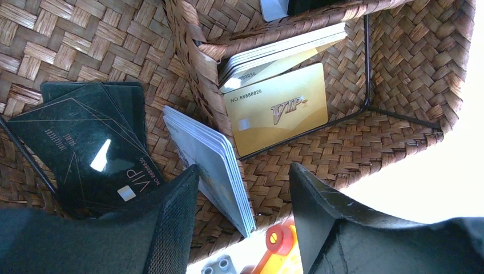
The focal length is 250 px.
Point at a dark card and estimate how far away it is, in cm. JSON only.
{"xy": [73, 131], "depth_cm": 15.7}
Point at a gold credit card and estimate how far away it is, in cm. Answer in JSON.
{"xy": [276, 108], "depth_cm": 20.2}
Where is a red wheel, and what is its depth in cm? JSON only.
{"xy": [279, 238], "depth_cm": 23.5}
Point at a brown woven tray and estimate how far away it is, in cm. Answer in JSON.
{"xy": [73, 40], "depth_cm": 14.2}
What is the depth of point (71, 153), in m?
0.16
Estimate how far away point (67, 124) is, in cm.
15.5
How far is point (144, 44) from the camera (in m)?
0.15
